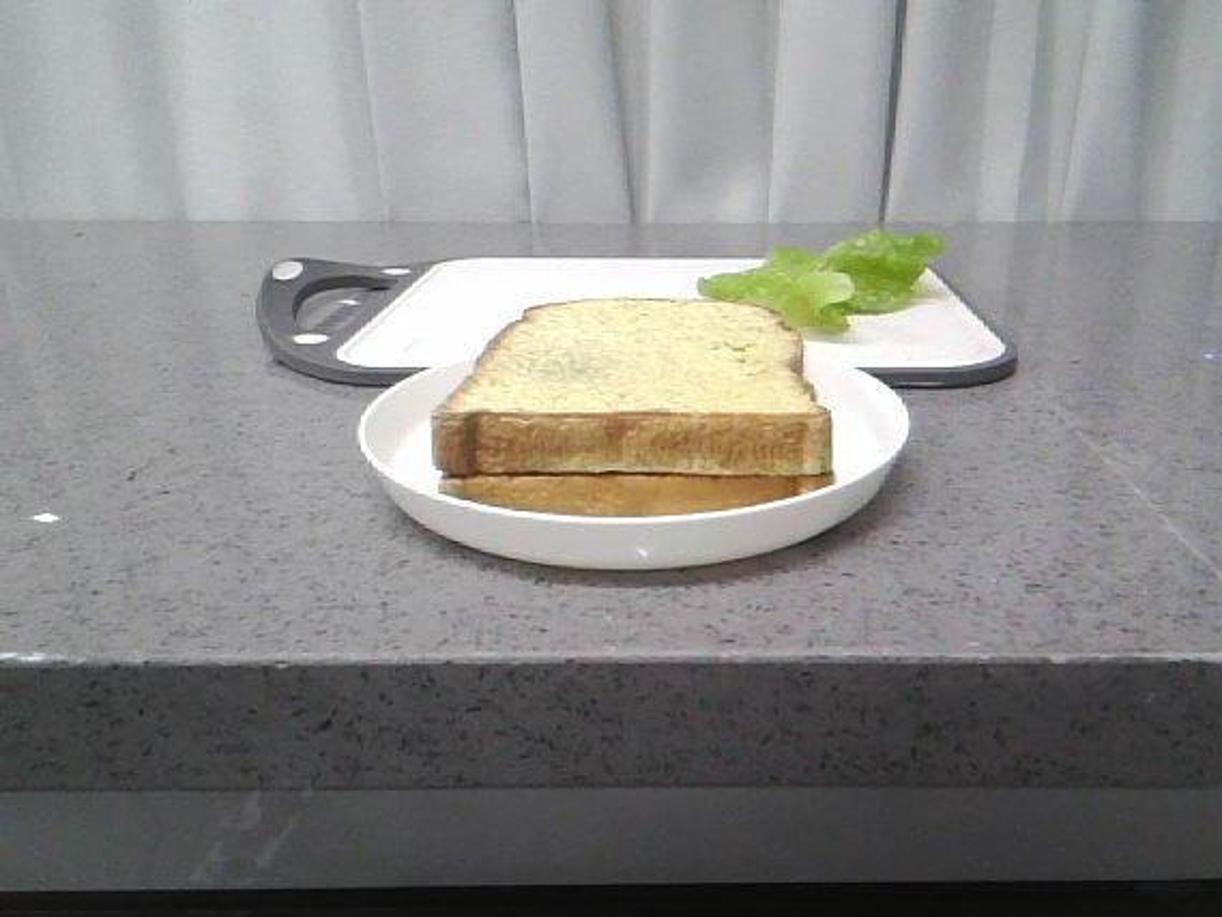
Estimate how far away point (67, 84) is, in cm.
81.3
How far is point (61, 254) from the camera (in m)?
0.86
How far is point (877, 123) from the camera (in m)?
0.82
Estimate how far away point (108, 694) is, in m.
0.26
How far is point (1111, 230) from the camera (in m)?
0.85
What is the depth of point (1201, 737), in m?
0.27
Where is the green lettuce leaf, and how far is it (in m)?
(873, 269), 0.547 m
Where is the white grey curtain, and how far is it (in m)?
(114, 112), 0.819 m
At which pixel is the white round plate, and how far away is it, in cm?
(396, 415), 37.7 cm
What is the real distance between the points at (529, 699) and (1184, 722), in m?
0.16
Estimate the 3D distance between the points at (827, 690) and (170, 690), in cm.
16.2
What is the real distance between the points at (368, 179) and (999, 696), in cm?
73.2
